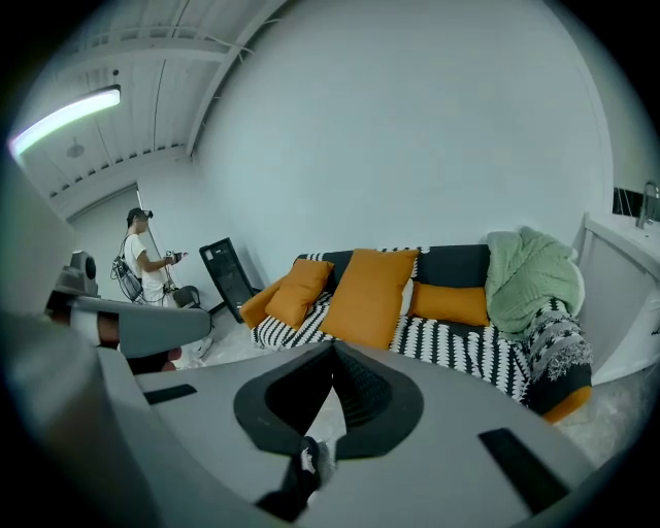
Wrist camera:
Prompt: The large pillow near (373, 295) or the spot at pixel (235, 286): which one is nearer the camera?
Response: the large pillow near (373, 295)

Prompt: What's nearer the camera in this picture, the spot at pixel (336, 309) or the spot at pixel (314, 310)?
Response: the spot at pixel (336, 309)

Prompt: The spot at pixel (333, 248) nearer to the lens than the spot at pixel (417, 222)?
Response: no

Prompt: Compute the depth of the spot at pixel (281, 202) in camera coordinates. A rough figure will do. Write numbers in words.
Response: one hundred twenty-four centimetres

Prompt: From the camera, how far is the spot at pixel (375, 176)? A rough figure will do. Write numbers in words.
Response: seventy-five centimetres

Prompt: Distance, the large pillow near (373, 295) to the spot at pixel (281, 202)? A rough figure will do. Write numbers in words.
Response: one hundred six centimetres

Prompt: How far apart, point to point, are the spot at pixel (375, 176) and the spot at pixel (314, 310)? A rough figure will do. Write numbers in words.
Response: eighty-nine centimetres

